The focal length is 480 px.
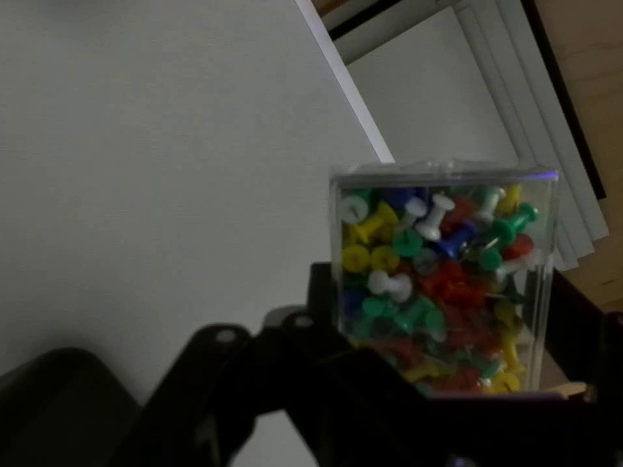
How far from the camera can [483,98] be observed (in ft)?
1.164

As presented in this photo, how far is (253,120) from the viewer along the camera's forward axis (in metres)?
0.258

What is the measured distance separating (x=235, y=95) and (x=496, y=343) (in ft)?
0.589

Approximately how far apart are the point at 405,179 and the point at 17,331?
0.321 m

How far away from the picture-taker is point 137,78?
261 millimetres

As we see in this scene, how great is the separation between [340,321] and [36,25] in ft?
0.762

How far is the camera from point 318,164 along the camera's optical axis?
261 millimetres

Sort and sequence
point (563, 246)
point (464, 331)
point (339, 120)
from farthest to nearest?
point (563, 246) > point (339, 120) > point (464, 331)

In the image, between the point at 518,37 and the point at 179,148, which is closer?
the point at 179,148

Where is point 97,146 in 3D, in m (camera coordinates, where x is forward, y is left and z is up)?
(0.281, 0.122, 0.050)

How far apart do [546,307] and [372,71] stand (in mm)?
264

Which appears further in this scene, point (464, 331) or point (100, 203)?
point (100, 203)

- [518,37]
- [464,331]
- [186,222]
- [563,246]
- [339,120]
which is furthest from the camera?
[563,246]

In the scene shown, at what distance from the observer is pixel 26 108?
0.920 ft

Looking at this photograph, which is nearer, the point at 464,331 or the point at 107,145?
the point at 464,331

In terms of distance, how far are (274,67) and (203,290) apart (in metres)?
0.145

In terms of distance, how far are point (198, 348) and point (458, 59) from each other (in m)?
0.313

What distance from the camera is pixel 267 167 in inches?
10.51

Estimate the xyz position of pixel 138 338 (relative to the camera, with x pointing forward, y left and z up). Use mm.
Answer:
(333, 117, -72)

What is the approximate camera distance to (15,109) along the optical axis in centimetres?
28.2

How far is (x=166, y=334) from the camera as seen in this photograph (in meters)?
0.328

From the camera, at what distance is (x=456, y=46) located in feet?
1.128

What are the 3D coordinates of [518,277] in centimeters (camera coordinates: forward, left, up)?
(14.9, -6.7, -1.4)
